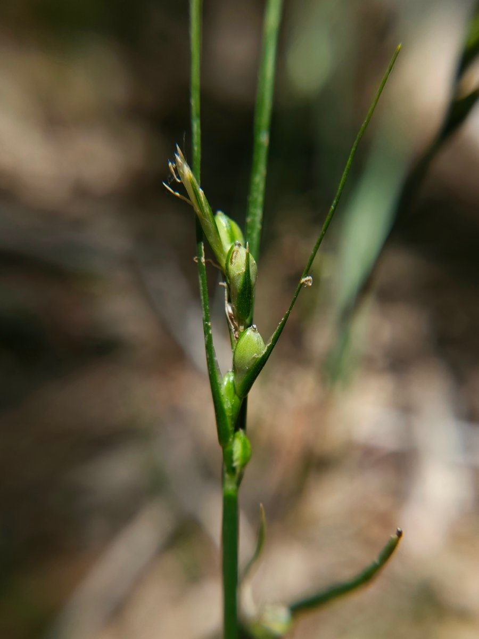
Input: Range to the thin grass stalk seen at (212,362) in centimetres?
Output: 4.4
Input: Estimate how far from the lens the green seed capsule seen at (240,280) is. Report lengths in centimetres.
Output: 4.5
